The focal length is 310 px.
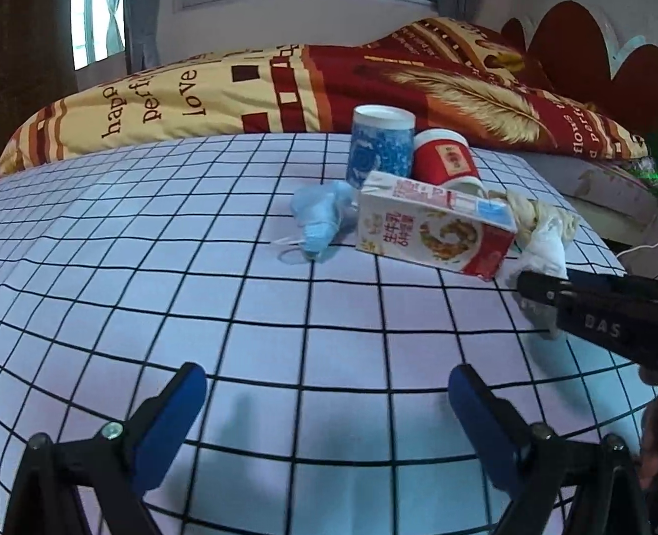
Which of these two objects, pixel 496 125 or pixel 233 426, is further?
pixel 496 125

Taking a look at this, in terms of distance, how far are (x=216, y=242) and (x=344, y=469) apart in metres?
0.187

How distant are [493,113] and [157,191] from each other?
53.6cm

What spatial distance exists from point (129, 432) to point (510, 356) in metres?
0.191

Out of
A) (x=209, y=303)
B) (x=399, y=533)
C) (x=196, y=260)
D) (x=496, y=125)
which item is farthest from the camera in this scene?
(x=496, y=125)

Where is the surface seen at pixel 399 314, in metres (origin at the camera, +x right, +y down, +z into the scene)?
(0.043, 0.029, 0.182)

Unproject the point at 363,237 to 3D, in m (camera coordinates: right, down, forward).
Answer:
(0.024, -0.022, 0.216)

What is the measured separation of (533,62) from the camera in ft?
3.011

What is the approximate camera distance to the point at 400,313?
182 mm

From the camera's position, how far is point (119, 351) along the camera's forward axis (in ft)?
0.490

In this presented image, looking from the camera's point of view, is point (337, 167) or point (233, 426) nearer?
point (233, 426)

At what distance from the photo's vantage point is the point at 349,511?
9.8 centimetres

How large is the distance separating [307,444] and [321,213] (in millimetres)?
146

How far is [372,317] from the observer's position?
18.0 centimetres

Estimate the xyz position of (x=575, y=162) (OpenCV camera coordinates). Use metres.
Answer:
(0.534, -0.235, 0.473)

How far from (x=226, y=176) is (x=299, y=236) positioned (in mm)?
144

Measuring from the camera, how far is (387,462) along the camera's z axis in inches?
4.56

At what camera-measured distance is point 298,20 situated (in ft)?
4.488

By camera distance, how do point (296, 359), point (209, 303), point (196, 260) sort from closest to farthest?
1. point (296, 359)
2. point (209, 303)
3. point (196, 260)

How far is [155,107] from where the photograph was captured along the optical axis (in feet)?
1.377

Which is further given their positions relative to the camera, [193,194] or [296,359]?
[193,194]

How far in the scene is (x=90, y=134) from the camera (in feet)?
1.363

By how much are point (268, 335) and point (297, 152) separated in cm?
27.3
